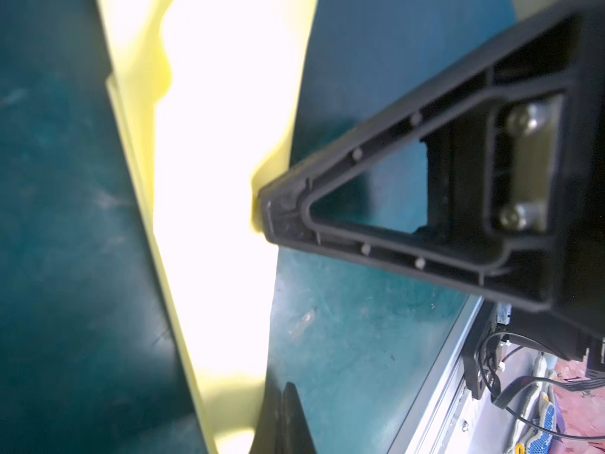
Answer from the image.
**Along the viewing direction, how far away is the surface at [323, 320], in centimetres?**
11 cm

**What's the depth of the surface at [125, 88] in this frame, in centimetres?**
5 cm

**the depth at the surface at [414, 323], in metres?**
0.17 m

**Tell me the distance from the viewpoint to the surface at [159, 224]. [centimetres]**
6 cm

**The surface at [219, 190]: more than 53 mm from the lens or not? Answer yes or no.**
Yes

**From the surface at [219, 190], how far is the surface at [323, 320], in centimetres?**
7 cm

